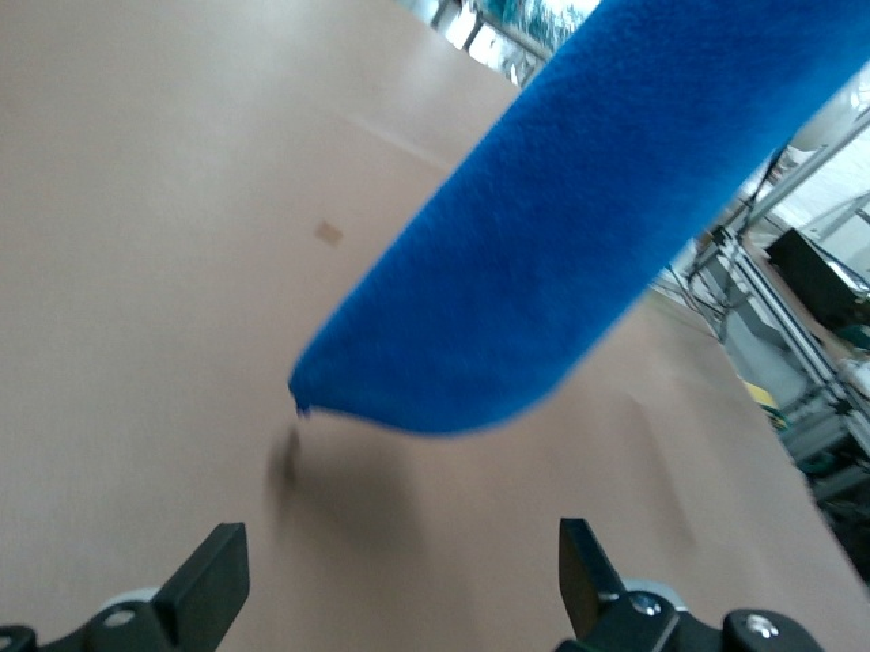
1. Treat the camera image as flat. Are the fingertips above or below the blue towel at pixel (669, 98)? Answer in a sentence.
The fingertips appear below the blue towel at pixel (669, 98) in the camera image.
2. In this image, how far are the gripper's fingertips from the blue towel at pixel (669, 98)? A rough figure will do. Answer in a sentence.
It measures 171 mm.
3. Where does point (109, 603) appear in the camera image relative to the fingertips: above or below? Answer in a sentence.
Point (109, 603) appears below the fingertips in the camera image.
